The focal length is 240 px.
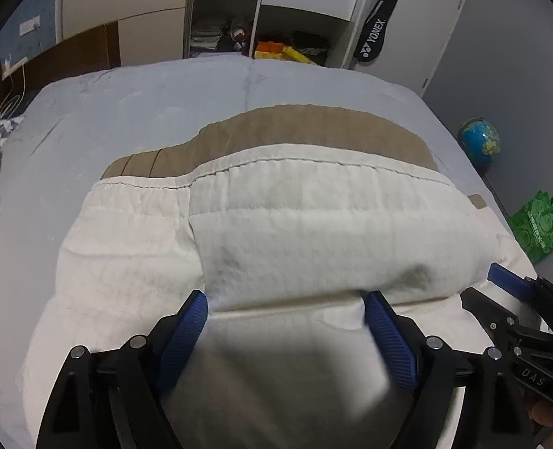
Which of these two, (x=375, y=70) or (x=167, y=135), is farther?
(x=375, y=70)

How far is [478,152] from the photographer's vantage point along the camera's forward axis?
0.923 m

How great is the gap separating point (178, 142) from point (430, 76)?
232.6 cm

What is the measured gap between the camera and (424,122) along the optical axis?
0.548 meters

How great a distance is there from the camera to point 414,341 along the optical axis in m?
0.068

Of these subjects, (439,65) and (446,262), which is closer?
(446,262)

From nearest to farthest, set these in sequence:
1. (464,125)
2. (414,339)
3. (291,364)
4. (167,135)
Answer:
(414,339) < (291,364) < (167,135) < (464,125)

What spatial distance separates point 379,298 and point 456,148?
673mm

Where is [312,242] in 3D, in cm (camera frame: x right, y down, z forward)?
(1.5, 0.8, 10.0)

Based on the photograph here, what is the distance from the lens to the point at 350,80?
0.602 meters

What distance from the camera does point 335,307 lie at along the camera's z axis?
0.348ft

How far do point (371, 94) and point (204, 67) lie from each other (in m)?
0.487

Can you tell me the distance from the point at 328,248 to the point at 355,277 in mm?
20

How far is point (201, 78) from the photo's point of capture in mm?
492

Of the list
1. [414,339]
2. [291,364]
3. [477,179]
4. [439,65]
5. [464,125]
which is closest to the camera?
[414,339]

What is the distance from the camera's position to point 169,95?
0.430 metres

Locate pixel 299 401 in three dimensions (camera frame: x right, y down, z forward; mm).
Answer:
(9, 73, 77)

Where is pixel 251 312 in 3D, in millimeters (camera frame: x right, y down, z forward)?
(-13, 42, 108)

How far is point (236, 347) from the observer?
95 mm

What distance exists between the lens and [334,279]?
0.103 m

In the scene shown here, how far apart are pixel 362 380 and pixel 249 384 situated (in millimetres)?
48

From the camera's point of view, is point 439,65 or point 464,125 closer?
point 464,125
